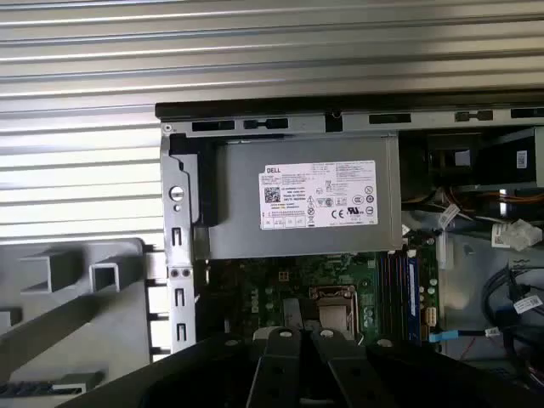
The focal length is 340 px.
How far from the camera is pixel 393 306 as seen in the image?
36.4 cm

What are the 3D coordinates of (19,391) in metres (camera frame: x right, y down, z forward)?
(-0.277, 0.201, 0.364)

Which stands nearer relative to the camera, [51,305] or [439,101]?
[439,101]

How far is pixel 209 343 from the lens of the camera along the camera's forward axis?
107mm

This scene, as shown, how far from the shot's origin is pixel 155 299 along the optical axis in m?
0.380

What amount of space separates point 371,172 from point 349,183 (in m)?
0.017

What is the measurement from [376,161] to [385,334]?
22.9 centimetres

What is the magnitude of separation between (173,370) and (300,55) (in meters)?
0.356

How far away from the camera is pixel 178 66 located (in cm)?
37.2

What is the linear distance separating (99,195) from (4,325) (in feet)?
0.585

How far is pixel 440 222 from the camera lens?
34.6cm

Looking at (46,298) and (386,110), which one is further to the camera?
(46,298)

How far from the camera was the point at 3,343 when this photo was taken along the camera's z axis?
25.2 centimetres

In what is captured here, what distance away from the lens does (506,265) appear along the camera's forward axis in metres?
0.382

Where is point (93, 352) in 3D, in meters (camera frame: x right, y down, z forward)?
(-0.203, 0.163, 0.375)

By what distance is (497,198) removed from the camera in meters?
0.372

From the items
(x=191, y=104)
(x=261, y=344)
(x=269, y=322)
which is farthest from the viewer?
(x=269, y=322)

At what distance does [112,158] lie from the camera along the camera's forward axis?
376 millimetres

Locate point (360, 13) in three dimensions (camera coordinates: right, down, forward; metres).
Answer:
(0.098, -0.215, 0.369)

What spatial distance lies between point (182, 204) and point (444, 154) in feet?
0.588

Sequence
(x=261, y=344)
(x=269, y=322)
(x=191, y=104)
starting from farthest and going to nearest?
(x=269, y=322), (x=191, y=104), (x=261, y=344)

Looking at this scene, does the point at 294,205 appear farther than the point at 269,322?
No

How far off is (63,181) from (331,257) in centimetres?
31.4
